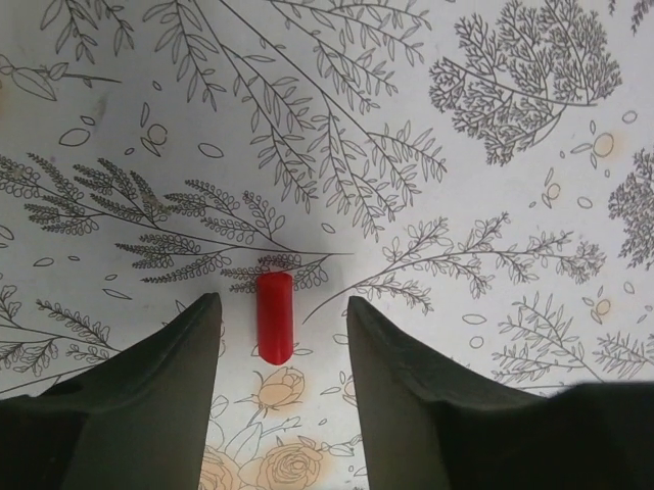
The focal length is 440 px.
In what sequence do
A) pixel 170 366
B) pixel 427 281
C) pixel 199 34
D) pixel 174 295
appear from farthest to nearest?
pixel 427 281, pixel 174 295, pixel 199 34, pixel 170 366

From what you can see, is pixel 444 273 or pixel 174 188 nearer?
pixel 174 188

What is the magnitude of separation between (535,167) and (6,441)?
17.7 centimetres

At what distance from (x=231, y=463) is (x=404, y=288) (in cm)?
9.8

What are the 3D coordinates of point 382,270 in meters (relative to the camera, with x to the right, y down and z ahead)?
(0.020, 0.009, 0.164)

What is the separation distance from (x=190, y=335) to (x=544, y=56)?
0.489ft

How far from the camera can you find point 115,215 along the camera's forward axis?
132mm

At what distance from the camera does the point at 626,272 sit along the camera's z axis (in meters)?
0.199

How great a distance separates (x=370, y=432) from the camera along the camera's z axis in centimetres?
10.8

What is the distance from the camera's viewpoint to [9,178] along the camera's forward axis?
0.121m

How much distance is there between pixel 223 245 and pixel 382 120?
0.221 feet

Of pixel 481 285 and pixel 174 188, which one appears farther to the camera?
pixel 481 285

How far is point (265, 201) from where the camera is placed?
0.144 m

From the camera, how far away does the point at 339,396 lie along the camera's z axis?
17.6cm

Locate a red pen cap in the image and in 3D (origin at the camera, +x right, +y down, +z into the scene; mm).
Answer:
[274,317], at (-18, 25, 151)

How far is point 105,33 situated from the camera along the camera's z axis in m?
0.118

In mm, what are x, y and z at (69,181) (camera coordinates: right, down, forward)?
(-77, -19, 126)

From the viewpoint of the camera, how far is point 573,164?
0.175 metres
